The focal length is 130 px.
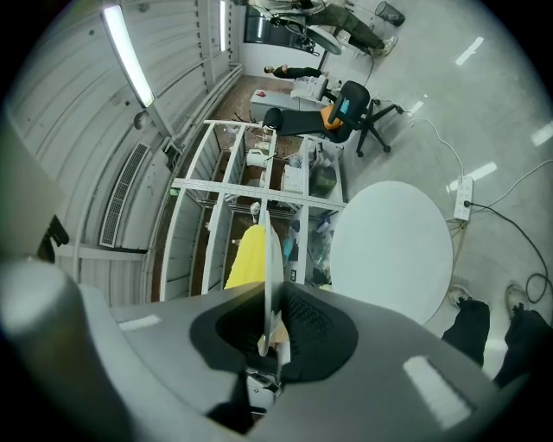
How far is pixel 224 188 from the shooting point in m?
1.15

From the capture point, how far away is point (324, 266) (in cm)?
127.4

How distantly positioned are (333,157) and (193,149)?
7.208 ft

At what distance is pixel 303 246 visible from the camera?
45.68 inches

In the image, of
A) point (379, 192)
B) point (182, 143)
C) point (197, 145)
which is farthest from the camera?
point (197, 145)

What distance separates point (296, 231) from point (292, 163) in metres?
0.81

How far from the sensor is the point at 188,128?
1691 mm

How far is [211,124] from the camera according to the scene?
132.5 centimetres

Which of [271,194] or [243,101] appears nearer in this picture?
[271,194]

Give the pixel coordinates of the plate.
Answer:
[269,278]

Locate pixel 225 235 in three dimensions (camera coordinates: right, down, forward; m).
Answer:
(-0.620, 0.185, 1.456)

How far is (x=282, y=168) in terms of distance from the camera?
6.569 ft

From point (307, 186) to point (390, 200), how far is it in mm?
1028

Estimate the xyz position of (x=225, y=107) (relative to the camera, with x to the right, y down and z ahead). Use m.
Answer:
(-1.187, -2.497, 2.270)

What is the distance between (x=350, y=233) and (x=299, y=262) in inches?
29.18

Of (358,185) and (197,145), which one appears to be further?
(197,145)

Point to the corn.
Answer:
[246, 255]

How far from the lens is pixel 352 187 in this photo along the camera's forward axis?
4.399 feet

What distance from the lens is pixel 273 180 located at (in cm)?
191.4
